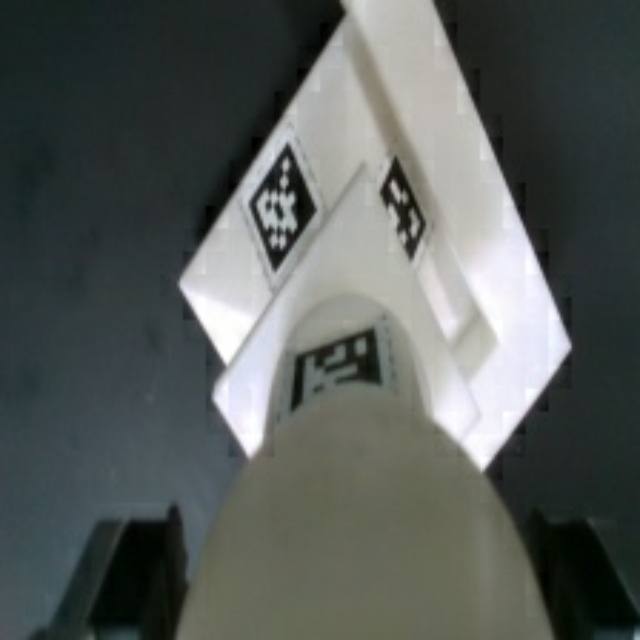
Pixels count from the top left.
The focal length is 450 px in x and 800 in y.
Query: I'm wondering how far the spot at column 44, row 555 is from the spot at column 104, row 158. Report lengths in cm.
Result: 10.8
Query: I'm wondering how far the spot at column 144, row 498 is from the spot at column 184, row 464. Report lengths in cm.
Result: 2.1
Query: I'm wondering how far the spot at column 232, row 87 is from the spot at column 218, row 310. Report lengths in cm.
Result: 4.9
Query: Camera distance of the spot at column 44, row 555 (cm)?
Result: 20.5
Query: How much distance separates the camera from the spot at column 90, row 170 (cm)?
Result: 17.9
Query: What's the distance from my viewpoint to the spot at column 184, row 464 (cm)?
Result: 20.0
